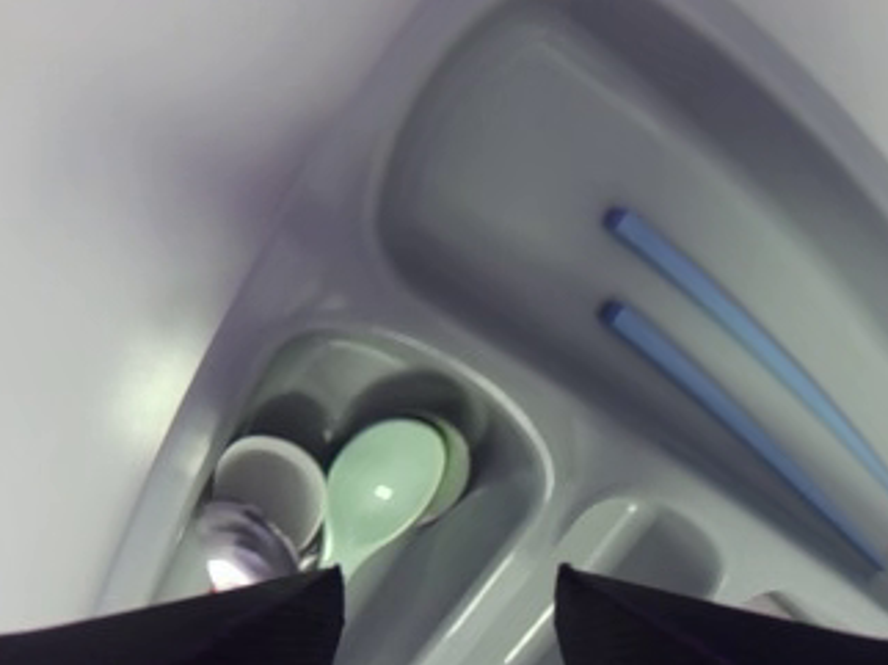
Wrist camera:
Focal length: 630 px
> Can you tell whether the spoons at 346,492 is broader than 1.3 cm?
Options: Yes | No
Yes
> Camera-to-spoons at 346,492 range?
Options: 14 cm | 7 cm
14 cm
